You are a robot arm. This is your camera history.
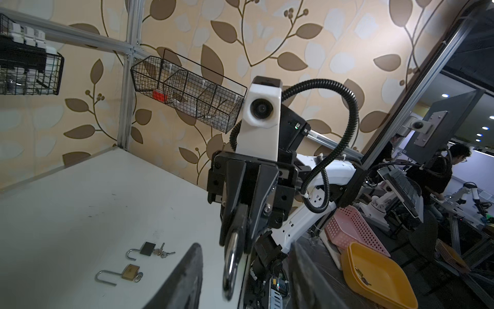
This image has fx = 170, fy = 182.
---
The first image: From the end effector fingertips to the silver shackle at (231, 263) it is 1cm.
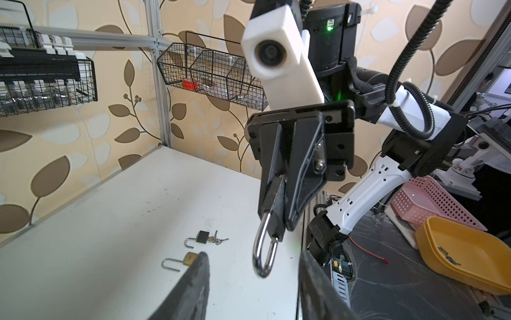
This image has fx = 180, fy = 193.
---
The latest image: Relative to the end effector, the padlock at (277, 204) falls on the right.
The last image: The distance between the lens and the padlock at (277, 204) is 12cm.
